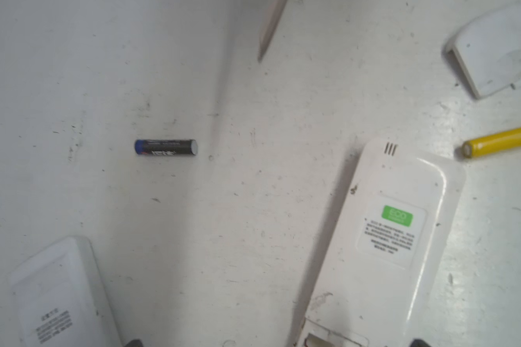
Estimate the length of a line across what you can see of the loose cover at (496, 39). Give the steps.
True span ≈ 4.3 cm
Edge pixels: (483, 15), (519, 80)
Span in the image = √((519 − 483)² + (80 − 15)²) = 74 px
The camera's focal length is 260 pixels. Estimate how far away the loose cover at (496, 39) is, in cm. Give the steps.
Depth = focal length × true span / span in the image = 260 × 4.3 / 74 = 15.1 cm
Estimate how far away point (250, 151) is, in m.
0.177
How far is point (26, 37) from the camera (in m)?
0.231
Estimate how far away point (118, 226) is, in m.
0.185
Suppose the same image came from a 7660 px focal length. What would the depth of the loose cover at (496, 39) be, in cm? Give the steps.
Depth = focal length × true span / span in the image = 7660 × 4.3 / 74 = 445.1 cm
